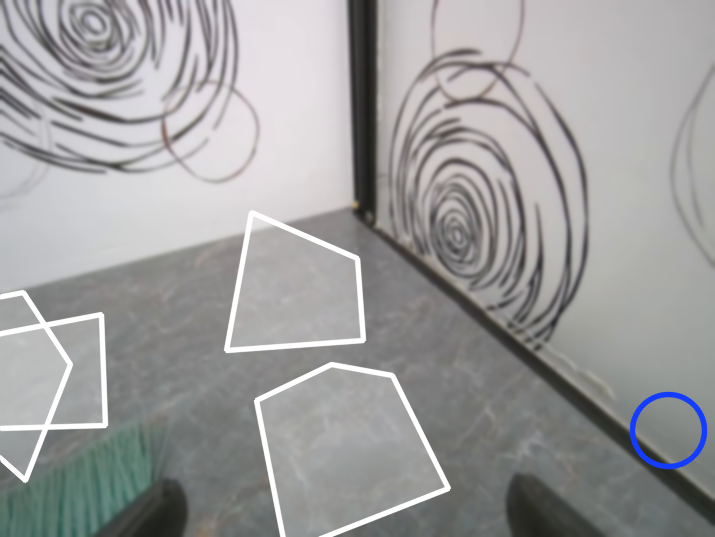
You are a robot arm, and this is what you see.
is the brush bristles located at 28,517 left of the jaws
yes
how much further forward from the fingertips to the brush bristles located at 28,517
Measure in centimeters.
about 6.8cm
